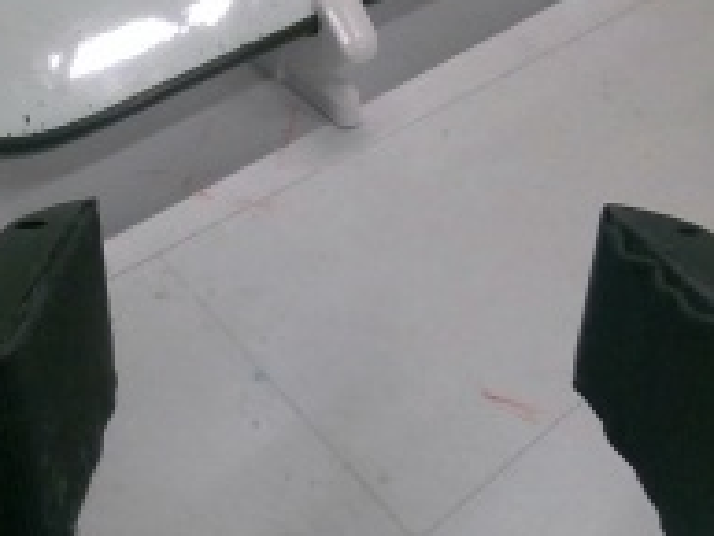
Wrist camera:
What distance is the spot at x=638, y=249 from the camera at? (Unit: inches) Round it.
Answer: 4 in
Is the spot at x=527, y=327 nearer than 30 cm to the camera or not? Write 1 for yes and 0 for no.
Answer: 1
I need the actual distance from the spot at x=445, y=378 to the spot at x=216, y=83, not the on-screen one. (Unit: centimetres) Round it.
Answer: 12 cm
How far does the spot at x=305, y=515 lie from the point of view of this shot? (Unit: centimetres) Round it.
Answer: 16 cm
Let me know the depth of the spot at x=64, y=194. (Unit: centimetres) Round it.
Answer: 20 cm
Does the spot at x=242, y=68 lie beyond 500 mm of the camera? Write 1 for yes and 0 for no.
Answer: 0
